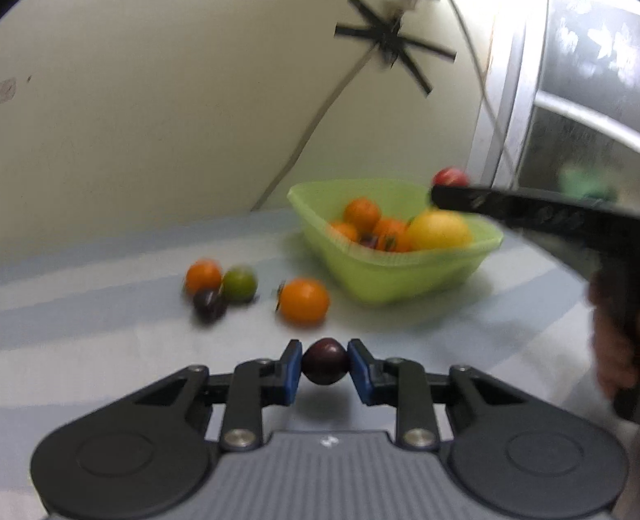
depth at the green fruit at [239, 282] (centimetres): 22
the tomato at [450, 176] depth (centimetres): 19
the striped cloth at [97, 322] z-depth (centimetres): 19
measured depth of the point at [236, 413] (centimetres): 7
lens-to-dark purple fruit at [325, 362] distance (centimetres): 13
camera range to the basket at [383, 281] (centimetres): 23
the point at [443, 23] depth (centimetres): 37
